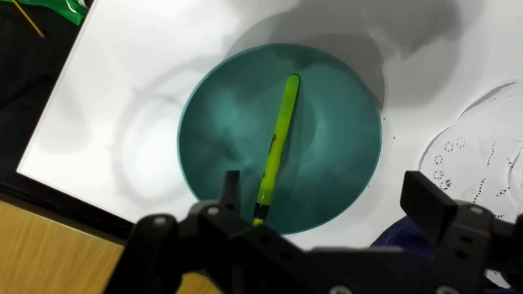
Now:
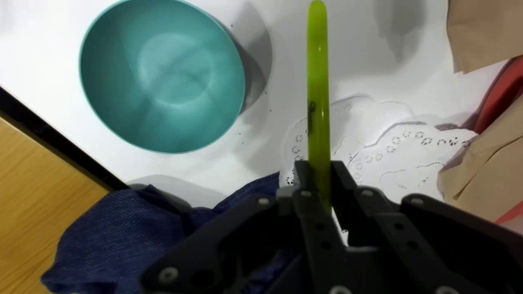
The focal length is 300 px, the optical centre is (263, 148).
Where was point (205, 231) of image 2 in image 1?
on the gripper
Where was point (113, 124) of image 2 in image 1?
hidden
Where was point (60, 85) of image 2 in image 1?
[155, 185]
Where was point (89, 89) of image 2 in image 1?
[199, 186]
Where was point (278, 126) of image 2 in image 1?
[410, 155]
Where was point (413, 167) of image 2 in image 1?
out of view
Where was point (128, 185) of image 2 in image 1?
hidden
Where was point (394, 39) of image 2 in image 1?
out of view
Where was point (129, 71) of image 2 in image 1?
[227, 147]
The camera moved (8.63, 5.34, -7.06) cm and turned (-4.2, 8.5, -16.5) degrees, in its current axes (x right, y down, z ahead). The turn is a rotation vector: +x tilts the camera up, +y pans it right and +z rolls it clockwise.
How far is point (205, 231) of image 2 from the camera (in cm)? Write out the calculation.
Same point in image 1: it moves with the camera, so can't triangulate
Estimated depth ≈ 10.2 cm
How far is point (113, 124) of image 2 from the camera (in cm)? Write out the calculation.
Same point in image 1: hidden, so can't triangulate
Estimated depth ≈ 33.2 cm
